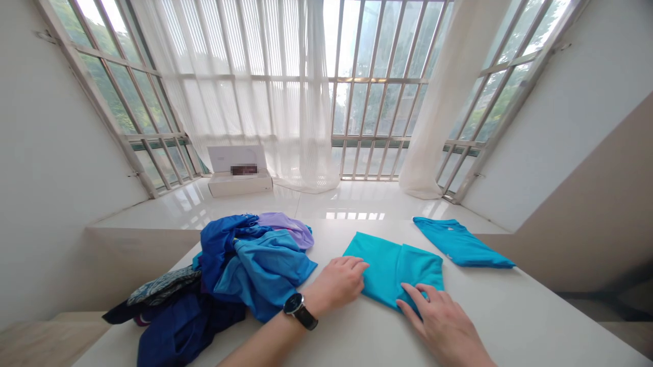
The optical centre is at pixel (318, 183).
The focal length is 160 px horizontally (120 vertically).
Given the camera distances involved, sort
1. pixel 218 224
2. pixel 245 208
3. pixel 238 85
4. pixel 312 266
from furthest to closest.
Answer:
pixel 245 208
pixel 238 85
pixel 312 266
pixel 218 224

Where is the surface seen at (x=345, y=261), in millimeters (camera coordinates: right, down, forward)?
(64, 244, 370)

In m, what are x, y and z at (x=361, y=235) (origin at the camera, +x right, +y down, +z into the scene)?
(0.140, 0.223, 0.507)

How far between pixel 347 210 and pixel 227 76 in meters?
1.48

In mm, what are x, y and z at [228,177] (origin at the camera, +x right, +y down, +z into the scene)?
(-605, -46, 1070)

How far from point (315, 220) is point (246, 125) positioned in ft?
3.85

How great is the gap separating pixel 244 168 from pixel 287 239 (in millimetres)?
884

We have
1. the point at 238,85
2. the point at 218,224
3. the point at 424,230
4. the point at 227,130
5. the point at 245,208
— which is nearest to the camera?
the point at 218,224

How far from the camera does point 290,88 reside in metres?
0.91

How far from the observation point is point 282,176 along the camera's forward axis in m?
1.20

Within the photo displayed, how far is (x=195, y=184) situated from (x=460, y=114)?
6.221ft

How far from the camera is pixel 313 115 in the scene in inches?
37.87

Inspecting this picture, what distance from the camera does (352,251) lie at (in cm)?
44.6

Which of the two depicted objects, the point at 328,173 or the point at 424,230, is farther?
the point at 328,173

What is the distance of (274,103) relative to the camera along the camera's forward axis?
95.5 centimetres

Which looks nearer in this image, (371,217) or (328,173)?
(328,173)

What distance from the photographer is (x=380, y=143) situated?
1143 mm

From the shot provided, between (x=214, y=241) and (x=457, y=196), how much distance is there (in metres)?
1.17

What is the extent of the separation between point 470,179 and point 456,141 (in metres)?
0.30

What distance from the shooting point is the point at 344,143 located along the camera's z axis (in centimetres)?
111.9

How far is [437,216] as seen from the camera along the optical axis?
1.01 m

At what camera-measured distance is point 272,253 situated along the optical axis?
334 mm

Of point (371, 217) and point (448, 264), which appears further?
point (371, 217)
